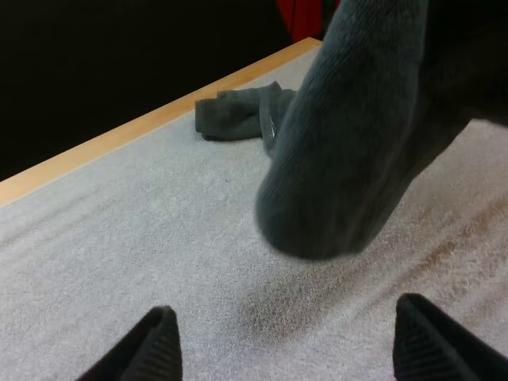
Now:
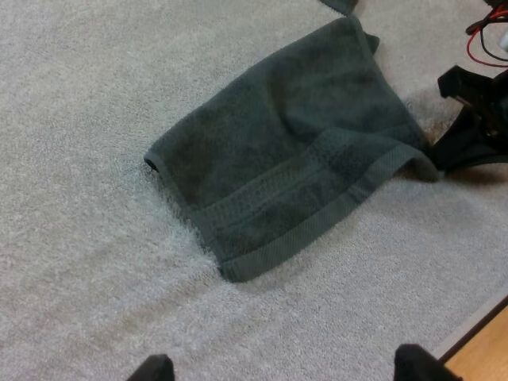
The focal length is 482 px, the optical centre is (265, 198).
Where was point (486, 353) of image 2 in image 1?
out of view
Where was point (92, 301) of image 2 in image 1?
out of view
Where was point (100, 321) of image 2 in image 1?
out of view
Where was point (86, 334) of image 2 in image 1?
out of view
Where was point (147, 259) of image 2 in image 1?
out of view
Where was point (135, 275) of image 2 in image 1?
out of view
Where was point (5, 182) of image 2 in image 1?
out of view
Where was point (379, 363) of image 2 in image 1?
out of view
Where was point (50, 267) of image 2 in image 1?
out of view
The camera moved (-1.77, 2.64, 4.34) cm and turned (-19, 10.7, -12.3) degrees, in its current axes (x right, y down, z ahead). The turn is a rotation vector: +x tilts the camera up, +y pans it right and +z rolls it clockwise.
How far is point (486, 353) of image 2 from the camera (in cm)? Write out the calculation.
Match in image 1: out of view, so can't triangulate
Depth by eye ≈ 36.8 cm
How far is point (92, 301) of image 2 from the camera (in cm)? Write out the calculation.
Match in image 1: out of view, so can't triangulate
Depth by eye ≈ 32.9 cm
